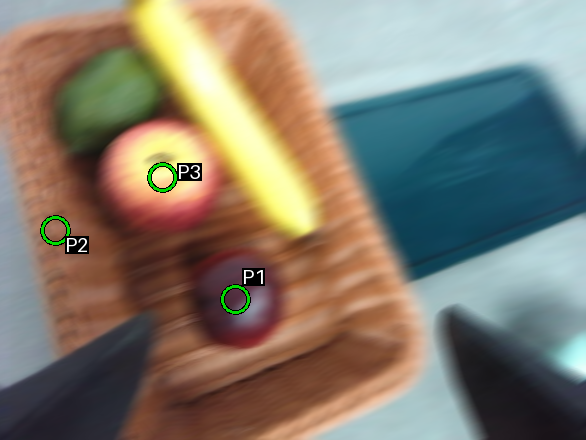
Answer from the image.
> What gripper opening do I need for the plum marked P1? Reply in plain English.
Maybe 5.4 centimeters.
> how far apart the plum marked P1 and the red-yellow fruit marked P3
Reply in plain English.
Just about 8.1 centimeters.
